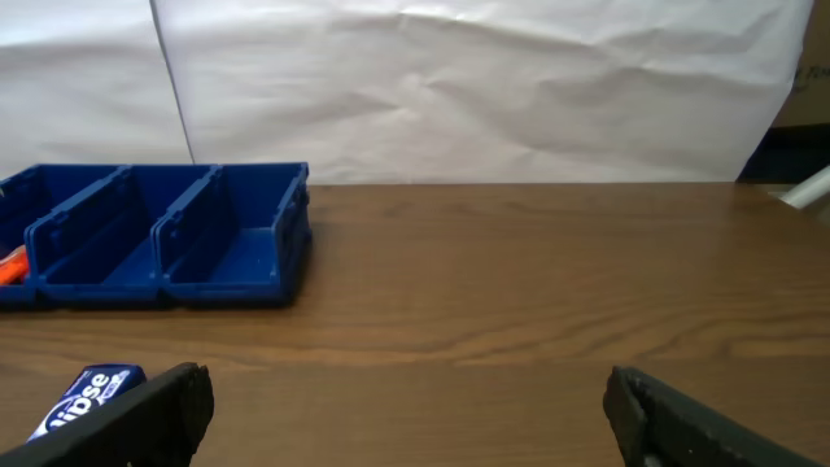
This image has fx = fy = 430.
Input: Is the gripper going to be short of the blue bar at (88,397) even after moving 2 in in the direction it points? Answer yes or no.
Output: Yes
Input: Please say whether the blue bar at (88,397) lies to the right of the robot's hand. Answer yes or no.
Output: No
